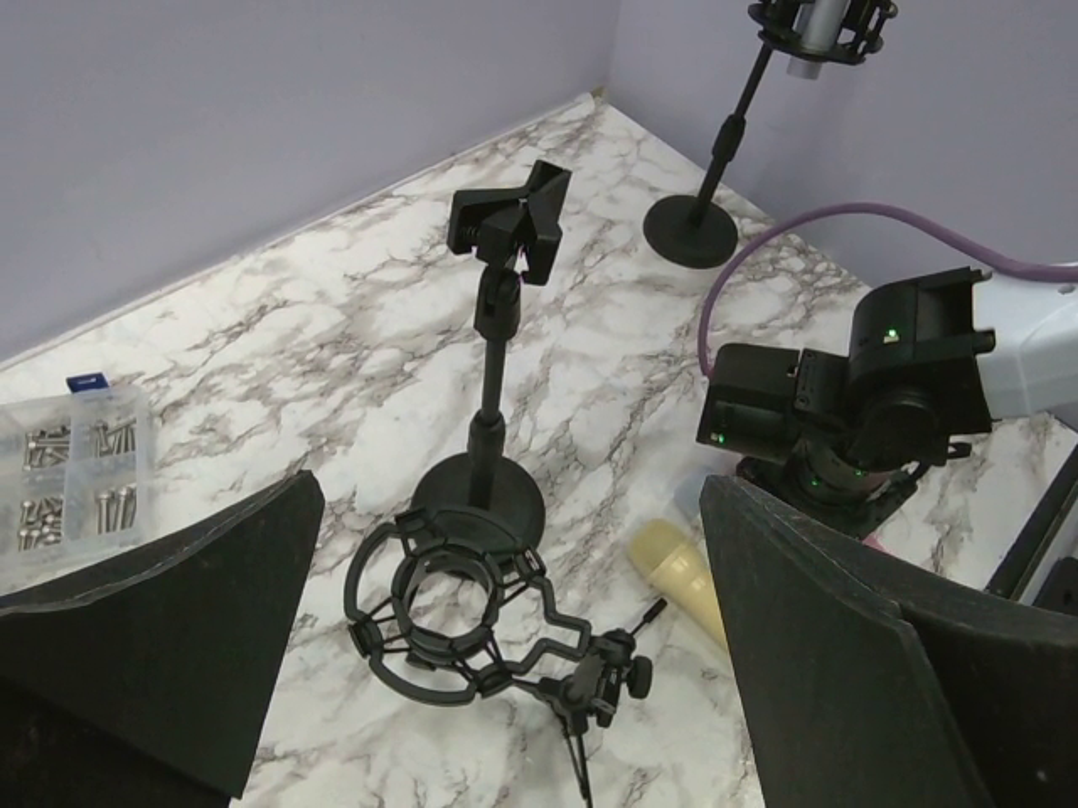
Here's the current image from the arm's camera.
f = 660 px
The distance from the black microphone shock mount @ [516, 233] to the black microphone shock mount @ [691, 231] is 20.3 inches.
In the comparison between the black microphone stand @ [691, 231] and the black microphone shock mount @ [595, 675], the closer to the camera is the black microphone shock mount.
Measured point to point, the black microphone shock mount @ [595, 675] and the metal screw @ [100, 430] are 18.2 inches apart.
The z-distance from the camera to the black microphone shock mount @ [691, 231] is 29.6 inches.
